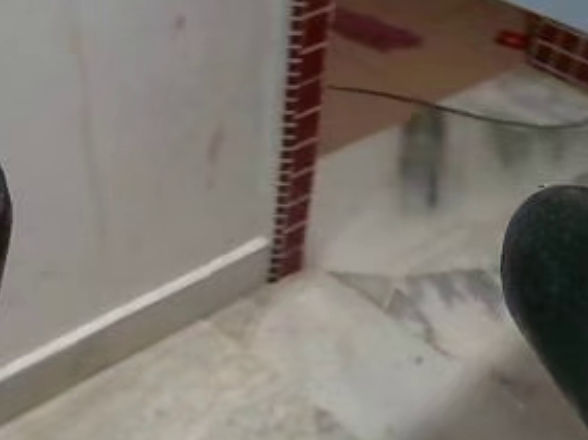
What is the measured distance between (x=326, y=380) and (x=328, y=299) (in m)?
0.149

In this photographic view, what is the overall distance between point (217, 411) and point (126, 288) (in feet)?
0.639

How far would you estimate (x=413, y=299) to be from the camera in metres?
1.280

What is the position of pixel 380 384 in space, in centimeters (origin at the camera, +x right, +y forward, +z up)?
(11.1, 115.3, -21.4)

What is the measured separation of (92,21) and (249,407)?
534 mm

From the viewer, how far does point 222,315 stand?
1217 mm

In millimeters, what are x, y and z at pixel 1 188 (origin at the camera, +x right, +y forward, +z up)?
(-34, 96, 4)

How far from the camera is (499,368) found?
119.5 cm

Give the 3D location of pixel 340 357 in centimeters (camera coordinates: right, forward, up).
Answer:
(6.1, 118.4, -18.4)

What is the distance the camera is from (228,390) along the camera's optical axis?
112.1 centimetres

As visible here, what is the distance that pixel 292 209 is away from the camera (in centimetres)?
121.1

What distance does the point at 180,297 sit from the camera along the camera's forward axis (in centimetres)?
115.4

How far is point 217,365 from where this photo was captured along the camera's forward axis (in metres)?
1.148

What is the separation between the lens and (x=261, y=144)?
1132mm

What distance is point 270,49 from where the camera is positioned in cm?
104.5

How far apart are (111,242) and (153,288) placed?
0.126 meters
